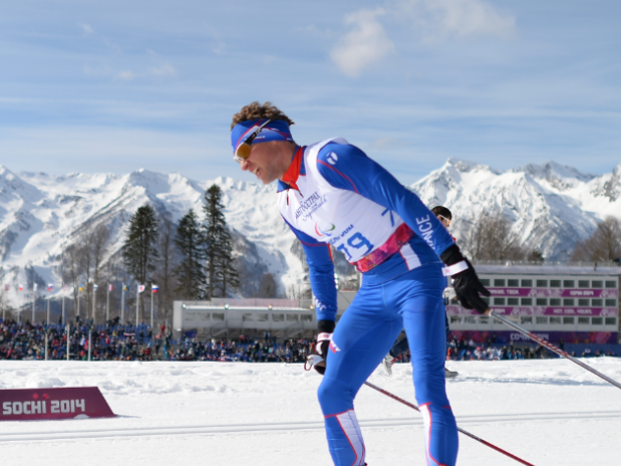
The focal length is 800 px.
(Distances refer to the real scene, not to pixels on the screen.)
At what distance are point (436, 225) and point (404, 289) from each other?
37 centimetres

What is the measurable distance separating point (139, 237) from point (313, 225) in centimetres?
6779

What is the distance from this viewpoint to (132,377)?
47.2 feet

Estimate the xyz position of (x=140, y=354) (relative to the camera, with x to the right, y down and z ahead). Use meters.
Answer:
(-7.80, 5.53, 36.02)

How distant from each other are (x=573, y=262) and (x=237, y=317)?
3666cm

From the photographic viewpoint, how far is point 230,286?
2841 inches

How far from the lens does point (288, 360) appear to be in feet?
119

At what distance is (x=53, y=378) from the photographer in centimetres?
1339

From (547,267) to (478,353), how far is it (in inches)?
1031

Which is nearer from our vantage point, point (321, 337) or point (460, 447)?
point (321, 337)

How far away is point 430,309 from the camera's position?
3883 mm

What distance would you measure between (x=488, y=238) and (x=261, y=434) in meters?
72.9

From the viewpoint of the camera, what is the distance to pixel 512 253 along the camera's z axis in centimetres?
8132

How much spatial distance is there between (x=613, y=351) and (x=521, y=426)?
44946mm

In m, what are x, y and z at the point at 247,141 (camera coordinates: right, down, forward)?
(-0.33, -0.47, 4.11)

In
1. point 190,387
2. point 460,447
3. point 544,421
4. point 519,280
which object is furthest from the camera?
point 519,280

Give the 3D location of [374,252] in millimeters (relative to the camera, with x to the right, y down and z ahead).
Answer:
(314, 98, 4024)

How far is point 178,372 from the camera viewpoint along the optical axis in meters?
16.2

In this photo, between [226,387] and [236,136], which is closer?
[236,136]

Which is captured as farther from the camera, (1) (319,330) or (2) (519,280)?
(2) (519,280)

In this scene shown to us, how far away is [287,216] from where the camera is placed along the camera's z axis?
4.37m

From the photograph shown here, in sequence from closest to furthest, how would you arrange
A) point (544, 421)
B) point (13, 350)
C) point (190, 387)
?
point (544, 421) < point (190, 387) < point (13, 350)

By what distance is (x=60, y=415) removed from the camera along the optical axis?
1013 cm
